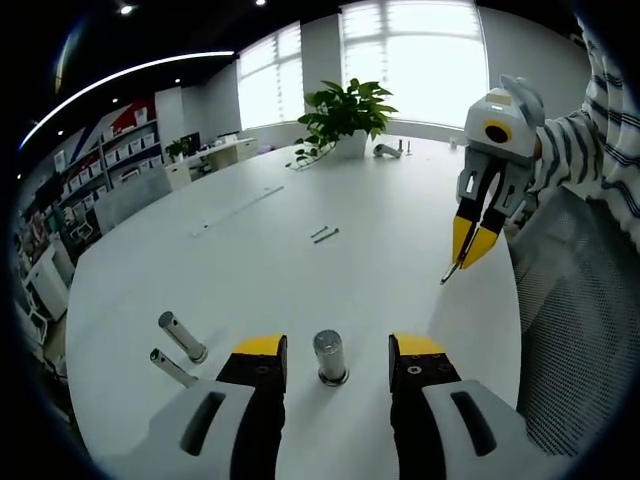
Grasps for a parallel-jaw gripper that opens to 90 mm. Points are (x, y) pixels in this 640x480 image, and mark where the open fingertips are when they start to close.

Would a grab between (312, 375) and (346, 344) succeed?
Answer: Yes

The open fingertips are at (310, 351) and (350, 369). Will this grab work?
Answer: Yes

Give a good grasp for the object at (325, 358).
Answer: [[311, 376], [348, 344]]

